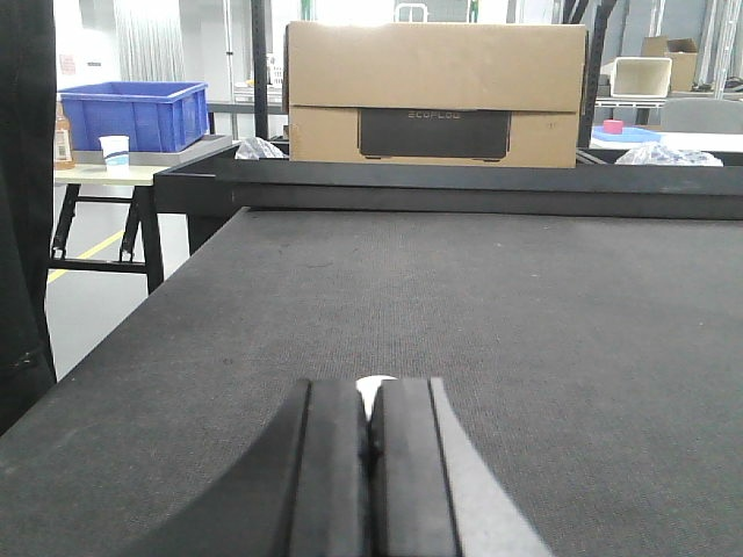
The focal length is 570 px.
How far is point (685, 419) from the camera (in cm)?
39.6
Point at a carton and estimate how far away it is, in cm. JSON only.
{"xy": [435, 94], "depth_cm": 89.4}
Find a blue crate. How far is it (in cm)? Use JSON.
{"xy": [134, 110], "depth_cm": 152.5}
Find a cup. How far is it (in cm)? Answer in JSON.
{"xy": [114, 150], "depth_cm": 146.6}
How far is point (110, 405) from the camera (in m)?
0.408
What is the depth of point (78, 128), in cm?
152.0
